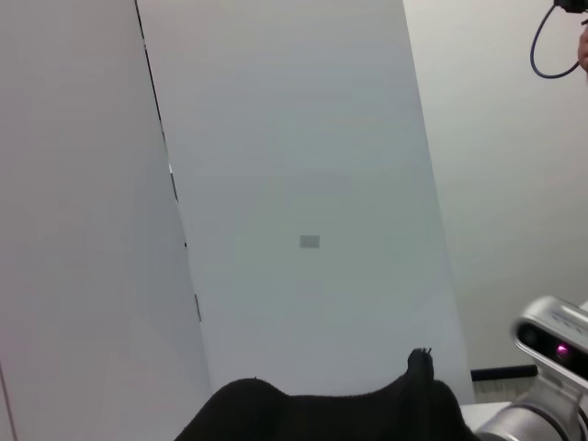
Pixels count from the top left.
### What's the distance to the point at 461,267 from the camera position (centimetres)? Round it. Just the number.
243

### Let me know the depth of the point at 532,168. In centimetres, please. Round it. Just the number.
232

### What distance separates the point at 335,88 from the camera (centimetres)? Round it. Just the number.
84

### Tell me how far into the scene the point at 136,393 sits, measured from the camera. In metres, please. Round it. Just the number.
0.71

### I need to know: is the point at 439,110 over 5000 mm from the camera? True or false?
False

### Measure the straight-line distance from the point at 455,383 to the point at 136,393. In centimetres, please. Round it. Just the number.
46

